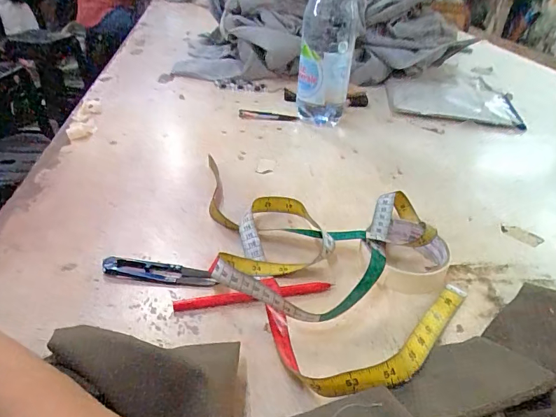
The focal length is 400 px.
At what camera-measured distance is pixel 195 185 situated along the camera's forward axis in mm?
507

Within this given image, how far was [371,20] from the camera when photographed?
864 mm

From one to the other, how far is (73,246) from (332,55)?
459 millimetres

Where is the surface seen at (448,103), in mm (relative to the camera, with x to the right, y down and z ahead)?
(358, -221, 836)

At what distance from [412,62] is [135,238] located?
723 mm

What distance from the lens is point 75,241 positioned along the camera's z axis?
1.314 ft

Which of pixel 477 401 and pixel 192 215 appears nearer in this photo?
pixel 477 401

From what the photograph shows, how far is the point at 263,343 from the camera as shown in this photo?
1.030 feet

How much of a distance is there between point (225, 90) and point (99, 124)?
0.903 ft

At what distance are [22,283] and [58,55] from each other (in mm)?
2530

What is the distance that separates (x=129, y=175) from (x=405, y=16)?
70.8cm

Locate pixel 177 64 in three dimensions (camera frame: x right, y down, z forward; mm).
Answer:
(-217, -311, 859)

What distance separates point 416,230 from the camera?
42.7 cm

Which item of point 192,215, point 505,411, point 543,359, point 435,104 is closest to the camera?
point 505,411

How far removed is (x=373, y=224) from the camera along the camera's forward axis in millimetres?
414

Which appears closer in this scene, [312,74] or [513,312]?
[513,312]

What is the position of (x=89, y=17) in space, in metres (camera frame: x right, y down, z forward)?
(-1.140, -1.161, 2.413)

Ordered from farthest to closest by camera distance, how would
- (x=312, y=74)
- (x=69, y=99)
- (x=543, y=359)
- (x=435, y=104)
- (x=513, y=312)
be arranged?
(x=69, y=99) > (x=435, y=104) > (x=312, y=74) > (x=513, y=312) > (x=543, y=359)

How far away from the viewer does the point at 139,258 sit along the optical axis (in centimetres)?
38.3

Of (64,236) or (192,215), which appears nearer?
(64,236)

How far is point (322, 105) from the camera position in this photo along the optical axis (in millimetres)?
700

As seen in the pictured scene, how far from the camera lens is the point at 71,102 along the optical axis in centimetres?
241.0

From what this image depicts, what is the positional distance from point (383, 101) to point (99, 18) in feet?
7.17
